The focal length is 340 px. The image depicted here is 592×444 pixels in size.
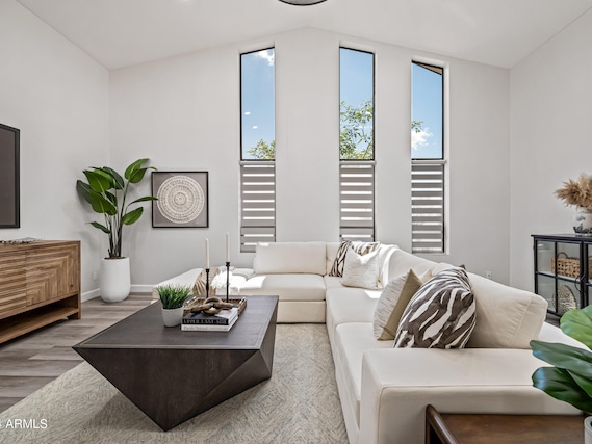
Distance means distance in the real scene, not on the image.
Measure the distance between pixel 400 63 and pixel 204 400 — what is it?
4795 mm

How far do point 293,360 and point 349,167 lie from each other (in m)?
3.07

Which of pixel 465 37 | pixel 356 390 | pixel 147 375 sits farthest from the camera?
pixel 465 37

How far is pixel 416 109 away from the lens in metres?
4.90

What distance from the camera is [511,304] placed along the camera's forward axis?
1338 millimetres

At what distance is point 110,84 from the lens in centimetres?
500

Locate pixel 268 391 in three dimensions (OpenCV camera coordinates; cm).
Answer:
(-16, 104, 211)

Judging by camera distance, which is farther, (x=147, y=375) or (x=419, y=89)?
(x=419, y=89)

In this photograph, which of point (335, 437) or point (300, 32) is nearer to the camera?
point (335, 437)

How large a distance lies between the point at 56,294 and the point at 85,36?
10.1 feet

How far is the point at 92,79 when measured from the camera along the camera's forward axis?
4.66 meters

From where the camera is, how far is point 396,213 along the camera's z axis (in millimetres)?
4800

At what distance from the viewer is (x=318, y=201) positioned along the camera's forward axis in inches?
190

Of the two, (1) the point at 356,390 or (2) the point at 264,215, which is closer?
(1) the point at 356,390

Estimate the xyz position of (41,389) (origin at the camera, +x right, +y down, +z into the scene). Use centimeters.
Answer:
(-158, 104, 217)

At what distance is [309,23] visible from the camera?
4.72 meters

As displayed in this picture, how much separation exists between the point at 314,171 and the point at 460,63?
8.32 ft

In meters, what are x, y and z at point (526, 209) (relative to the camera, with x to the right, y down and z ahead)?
(2.97, -0.16, 4.31)

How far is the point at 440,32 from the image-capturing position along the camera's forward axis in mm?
4276

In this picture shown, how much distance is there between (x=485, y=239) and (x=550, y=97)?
6.27 feet

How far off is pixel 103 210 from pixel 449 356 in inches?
171

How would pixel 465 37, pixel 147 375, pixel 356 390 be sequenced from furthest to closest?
1. pixel 465 37
2. pixel 147 375
3. pixel 356 390

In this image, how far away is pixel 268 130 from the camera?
16.5 ft
